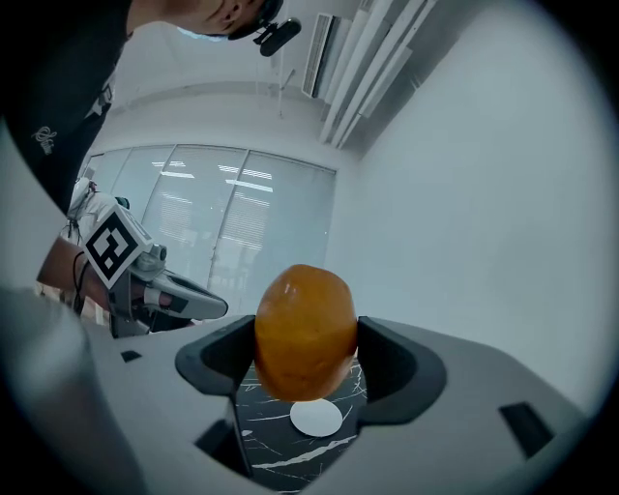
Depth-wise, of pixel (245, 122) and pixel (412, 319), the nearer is pixel (412, 319).
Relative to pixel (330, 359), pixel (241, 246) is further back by 1.28 meters.
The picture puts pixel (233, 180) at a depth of 1.42 meters.
